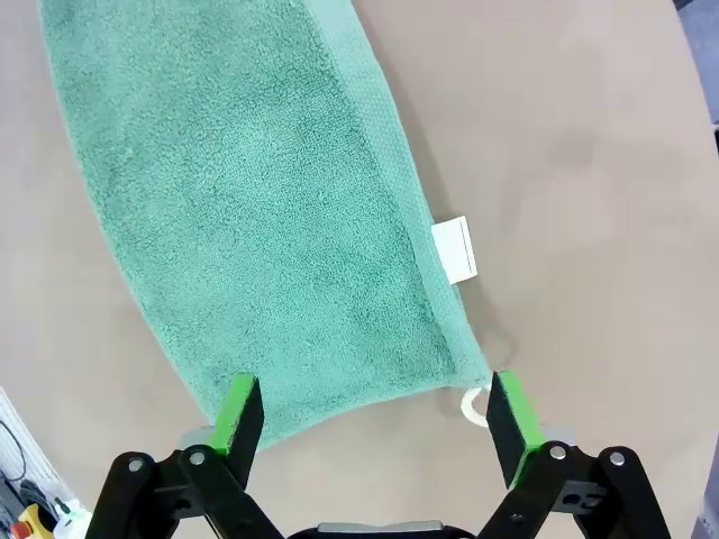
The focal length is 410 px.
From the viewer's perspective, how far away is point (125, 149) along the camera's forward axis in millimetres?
196

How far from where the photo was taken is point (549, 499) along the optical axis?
0.245 feet

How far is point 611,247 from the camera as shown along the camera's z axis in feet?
0.634

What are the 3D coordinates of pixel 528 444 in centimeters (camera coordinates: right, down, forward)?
(4.4, 4.4, 9.5)

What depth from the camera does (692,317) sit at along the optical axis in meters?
0.200

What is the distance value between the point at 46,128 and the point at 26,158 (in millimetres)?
31

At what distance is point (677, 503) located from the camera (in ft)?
0.818

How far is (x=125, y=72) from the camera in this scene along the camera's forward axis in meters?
0.184

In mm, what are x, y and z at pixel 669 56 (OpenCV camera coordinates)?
(174, -124, 158)

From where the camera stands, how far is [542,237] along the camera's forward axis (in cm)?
19.5

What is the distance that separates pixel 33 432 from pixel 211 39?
0.385 meters

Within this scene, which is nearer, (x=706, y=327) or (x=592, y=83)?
(x=592, y=83)

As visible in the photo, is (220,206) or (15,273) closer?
(220,206)

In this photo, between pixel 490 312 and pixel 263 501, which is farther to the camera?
pixel 263 501

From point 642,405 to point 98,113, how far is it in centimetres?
39.1

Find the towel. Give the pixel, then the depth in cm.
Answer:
[247,202], 20.2 cm

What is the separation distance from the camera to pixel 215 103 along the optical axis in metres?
0.187

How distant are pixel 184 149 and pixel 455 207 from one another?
0.144 m

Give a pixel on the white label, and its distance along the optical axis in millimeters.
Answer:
[454, 249], 201 millimeters
